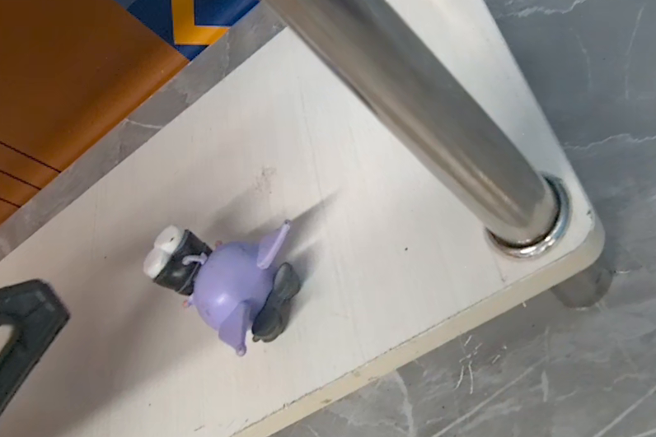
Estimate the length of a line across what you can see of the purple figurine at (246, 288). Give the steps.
Physical span ≈ 5.0 cm
Edge pixels: (176, 292), (300, 286)
Span in the image = √((300 - 176)² + (292 - 286)²) = 124 px
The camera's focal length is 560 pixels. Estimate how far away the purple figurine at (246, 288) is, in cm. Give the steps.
Distance = focal length · physical span / span in the image = 560 · 5.0 / 124 = 22.6 cm
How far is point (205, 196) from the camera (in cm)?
30.0
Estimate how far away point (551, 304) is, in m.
0.246
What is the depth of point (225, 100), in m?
0.324
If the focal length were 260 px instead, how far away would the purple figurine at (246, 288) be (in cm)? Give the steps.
Distance = focal length · physical span / span in the image = 260 · 5.0 / 124 = 10.5 cm
